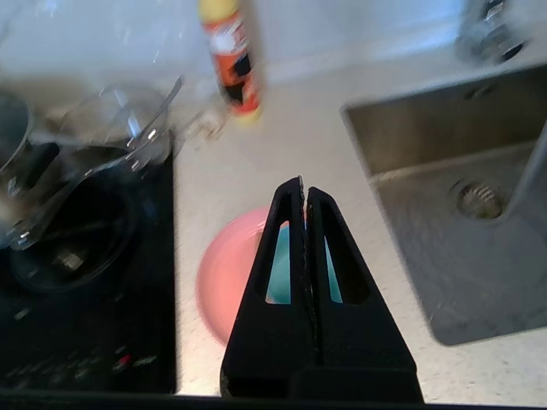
Seen from the camera, the spot at (352, 109) lies at a depth of 64.4 cm.
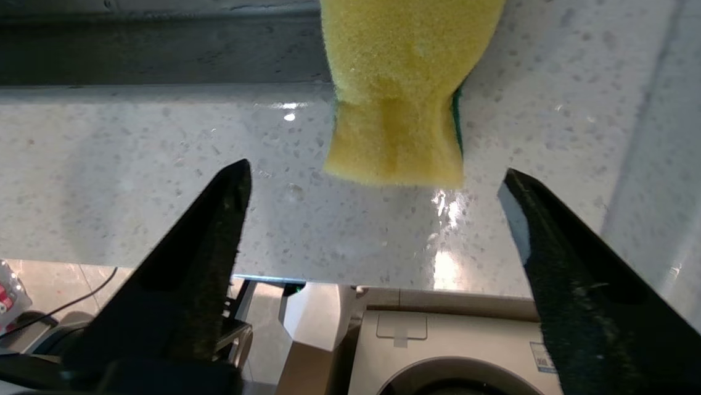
Seen from the camera, the spot at (493, 286) lies at a depth of 19.7 cm.
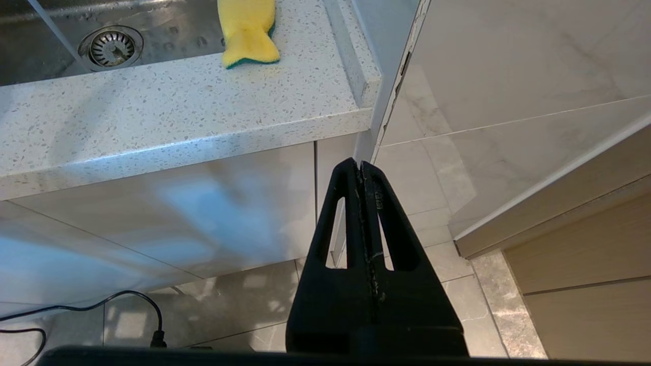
Seen from the camera, the spot at (54, 90) lies at a depth of 30.8 cm.
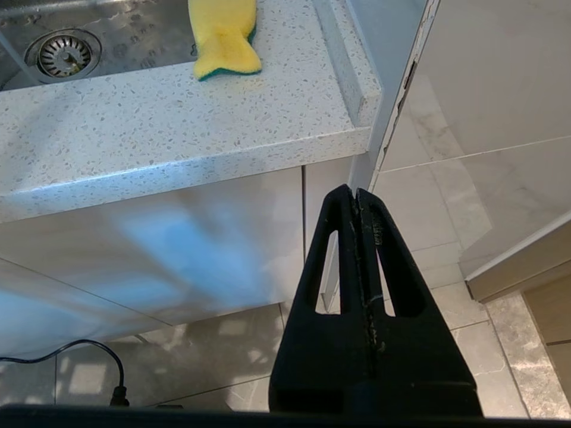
Seen from the camera, the spot at (144, 19) lies at a depth of 70.2 cm.
